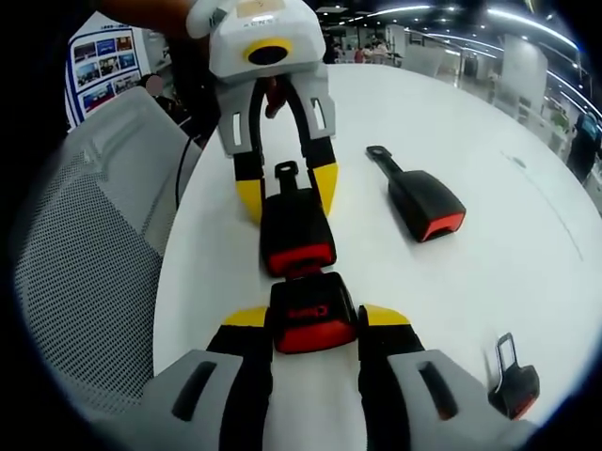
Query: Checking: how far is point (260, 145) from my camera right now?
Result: 15.4 cm
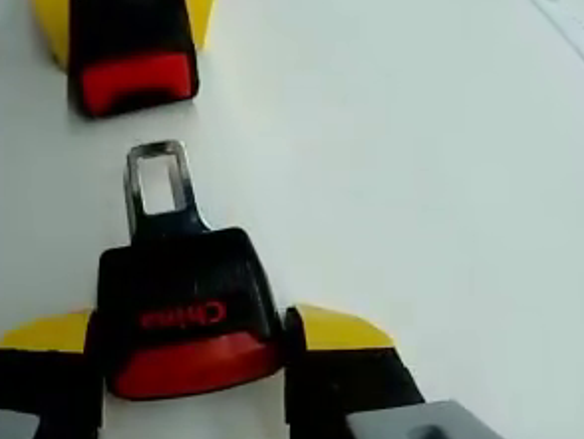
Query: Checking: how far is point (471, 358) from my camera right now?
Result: 14.1 cm
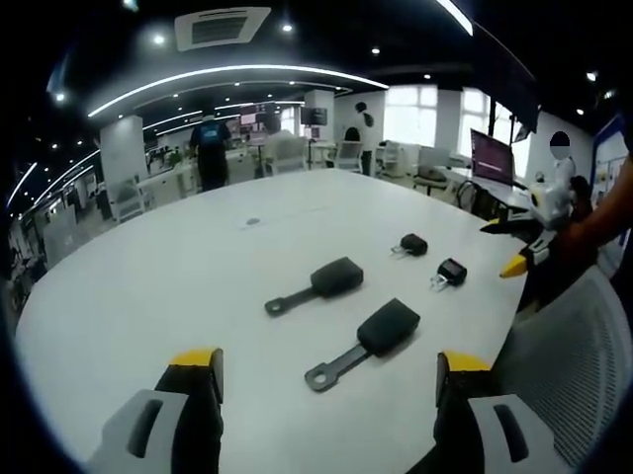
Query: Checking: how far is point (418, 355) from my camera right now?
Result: 21.9 cm
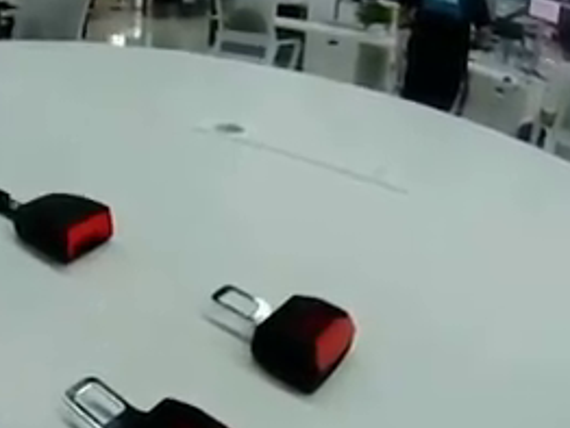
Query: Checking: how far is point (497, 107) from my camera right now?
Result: 314.9 cm
